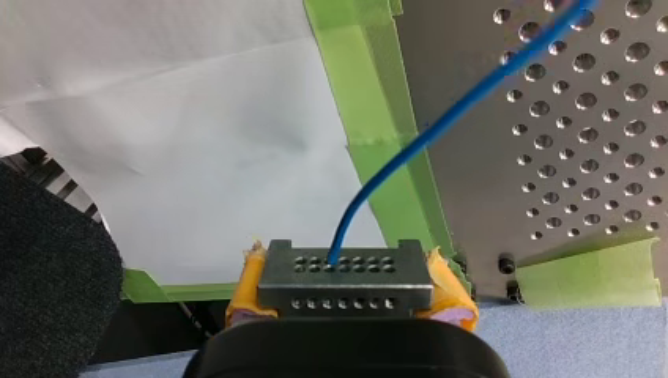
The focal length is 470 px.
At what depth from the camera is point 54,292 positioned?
1.257 feet

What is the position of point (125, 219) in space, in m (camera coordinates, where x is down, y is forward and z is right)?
(0.015, 0.404, -0.179)

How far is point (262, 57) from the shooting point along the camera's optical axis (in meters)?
0.245

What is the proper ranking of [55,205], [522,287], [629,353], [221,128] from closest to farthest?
[221,128] < [522,287] < [629,353] < [55,205]

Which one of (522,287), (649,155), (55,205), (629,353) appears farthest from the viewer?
(55,205)

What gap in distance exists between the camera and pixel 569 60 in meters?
0.208

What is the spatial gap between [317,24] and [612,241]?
0.208m

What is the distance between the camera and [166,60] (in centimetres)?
26.8

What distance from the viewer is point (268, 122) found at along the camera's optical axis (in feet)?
0.897

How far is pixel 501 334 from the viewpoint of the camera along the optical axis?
354mm

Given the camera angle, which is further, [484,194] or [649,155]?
[484,194]

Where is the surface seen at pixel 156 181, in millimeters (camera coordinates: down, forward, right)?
(-15, 354, -134)

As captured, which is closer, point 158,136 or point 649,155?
point 649,155

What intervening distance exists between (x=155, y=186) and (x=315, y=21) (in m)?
0.201

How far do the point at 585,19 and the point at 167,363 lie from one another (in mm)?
387

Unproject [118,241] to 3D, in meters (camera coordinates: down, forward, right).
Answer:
(0.035, 0.426, -0.194)

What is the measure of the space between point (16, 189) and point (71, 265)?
74 millimetres

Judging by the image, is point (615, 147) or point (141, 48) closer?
point (615, 147)

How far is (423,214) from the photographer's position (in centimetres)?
29.6

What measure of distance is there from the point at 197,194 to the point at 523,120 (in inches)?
8.85

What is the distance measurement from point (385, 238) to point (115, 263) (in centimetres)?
25.8

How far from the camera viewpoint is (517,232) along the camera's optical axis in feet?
0.950

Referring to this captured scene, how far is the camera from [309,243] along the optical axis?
342 mm
